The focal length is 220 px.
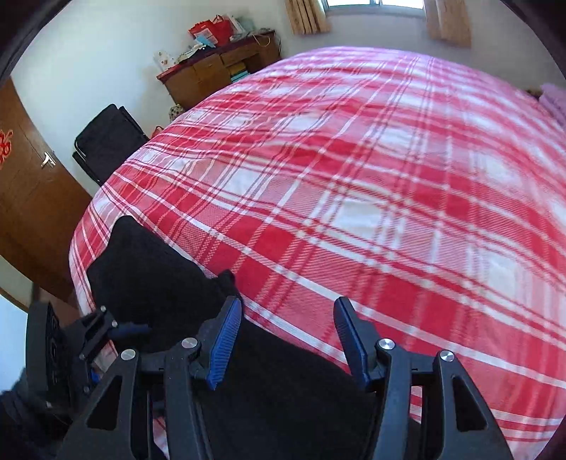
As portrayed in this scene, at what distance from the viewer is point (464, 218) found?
170 mm

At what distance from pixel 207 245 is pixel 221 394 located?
159 millimetres

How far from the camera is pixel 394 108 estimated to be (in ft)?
1.014

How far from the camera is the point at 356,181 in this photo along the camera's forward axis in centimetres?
23.3

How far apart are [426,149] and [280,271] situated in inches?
10.16

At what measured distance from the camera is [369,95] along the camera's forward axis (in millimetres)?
358

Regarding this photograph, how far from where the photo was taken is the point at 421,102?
0.308 meters

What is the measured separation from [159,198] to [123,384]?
0.338 meters

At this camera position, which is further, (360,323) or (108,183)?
(108,183)

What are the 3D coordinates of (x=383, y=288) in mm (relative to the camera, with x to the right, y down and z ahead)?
(82, 37, 165)

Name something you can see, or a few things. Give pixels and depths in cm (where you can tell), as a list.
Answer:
- wooden cabinet (219, 71): 135.6 cm
- black chair (109, 141)
- pants (155, 279): 21.5 cm
- wooden door (32, 197)

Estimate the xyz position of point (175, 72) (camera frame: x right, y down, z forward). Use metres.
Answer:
(-0.938, -1.482, 1.250)

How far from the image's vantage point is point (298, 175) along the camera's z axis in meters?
0.260

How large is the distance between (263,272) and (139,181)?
1.207 feet

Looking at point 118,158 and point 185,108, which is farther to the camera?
point 185,108

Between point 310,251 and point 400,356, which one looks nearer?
point 400,356

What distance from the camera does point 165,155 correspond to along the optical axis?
1.331 feet

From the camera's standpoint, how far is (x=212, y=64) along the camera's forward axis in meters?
1.264
